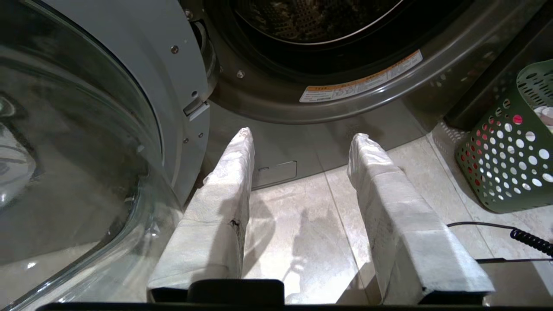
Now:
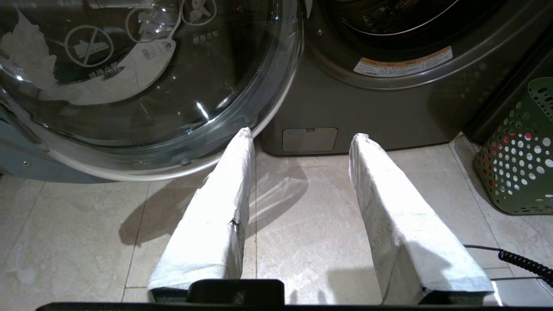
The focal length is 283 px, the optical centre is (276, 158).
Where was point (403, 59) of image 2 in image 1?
[361, 75]
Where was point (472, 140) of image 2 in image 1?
[451, 126]
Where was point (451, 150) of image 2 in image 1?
[430, 143]
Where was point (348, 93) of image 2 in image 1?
[299, 130]
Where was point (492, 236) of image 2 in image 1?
[484, 244]
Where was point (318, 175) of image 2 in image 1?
[285, 208]
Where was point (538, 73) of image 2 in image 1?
[526, 56]
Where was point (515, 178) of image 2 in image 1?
[506, 184]
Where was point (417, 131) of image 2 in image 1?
[390, 136]
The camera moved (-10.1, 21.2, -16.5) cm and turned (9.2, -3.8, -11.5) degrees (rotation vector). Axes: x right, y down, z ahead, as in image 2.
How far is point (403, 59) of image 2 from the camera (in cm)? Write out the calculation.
In image 1: (361, 75)
Lens distortion: small
With the camera's turn undone = (361, 75) rotated by (-9.2, 3.8, 11.5) degrees = (389, 141)
Shift in y = 141 - 59 = 82 px
Pixels from centre = 141 - 158 = -17 px
Depth = (focal length · move down - pixels from centre · move ahead) / shift = (283 · 21.2 - (-17) · (-16.5)) / 82 = (5999.6 - 280.5) / 82 = 5719.1 / 82 = 69.7 cm
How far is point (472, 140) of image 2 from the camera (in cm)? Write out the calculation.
In image 1: (451, 126)
Lens distortion: small
With the camera's turn undone = (451, 126) rotated by (-9.2, 3.8, 11.5) degrees = (477, 210)
Shift in y = 210 - 140 = 70 px
Pixels from centre = 210 - 158 = 52 px
Depth = (focal length · move down - pixels from centre · move ahead) / shift = (283 · 21.2 - 52 · (-16.5)) / 70 = (5999.6 - (-858)) / 70 = 6857.6 / 70 = 98.0 cm
